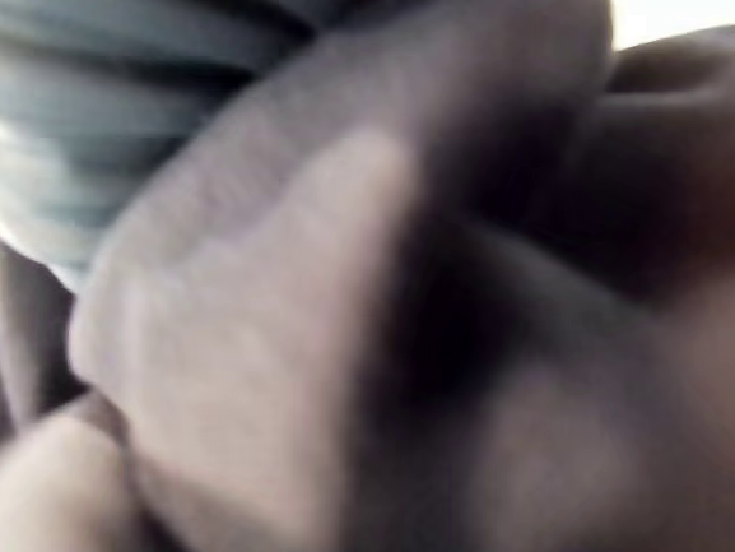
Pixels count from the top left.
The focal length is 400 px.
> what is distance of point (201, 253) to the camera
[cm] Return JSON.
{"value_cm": 8.9}
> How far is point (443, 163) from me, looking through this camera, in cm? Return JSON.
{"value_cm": 8.9}
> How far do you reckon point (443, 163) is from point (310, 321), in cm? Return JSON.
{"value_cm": 4.4}
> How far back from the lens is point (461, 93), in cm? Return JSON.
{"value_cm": 8.8}
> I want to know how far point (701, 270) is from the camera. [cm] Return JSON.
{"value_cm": 8.6}
